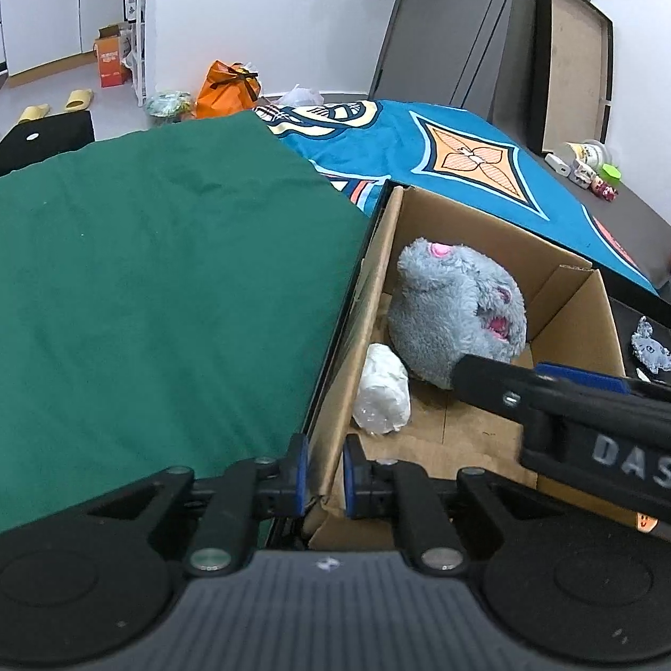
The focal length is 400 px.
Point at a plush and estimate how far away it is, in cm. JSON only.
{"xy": [457, 317], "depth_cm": 19.9}
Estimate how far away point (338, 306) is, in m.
0.292
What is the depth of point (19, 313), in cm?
24.2
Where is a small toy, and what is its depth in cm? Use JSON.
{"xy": [650, 349], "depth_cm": 30.1}
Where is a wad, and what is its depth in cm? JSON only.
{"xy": [383, 389], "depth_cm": 20.1}
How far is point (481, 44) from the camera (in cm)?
89.2
